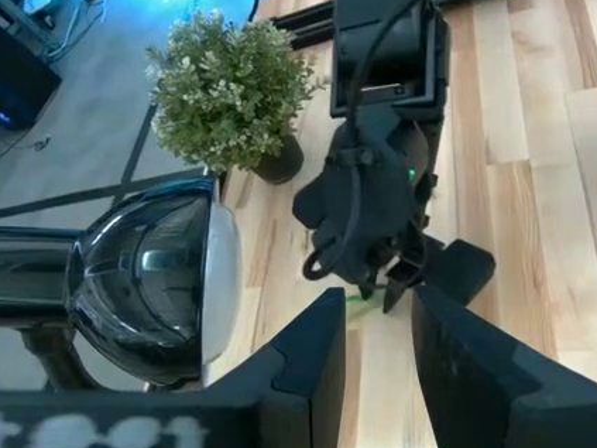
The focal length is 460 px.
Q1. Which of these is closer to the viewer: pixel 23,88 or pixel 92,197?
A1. Pixel 92,197.

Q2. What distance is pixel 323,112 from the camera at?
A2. 648 mm.

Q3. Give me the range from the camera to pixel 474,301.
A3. 416 mm.

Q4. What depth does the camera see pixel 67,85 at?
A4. 3474 mm.

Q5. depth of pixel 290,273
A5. 534 mm.

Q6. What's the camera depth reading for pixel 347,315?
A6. 471 mm.

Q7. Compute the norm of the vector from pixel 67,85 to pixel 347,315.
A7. 3632 mm.

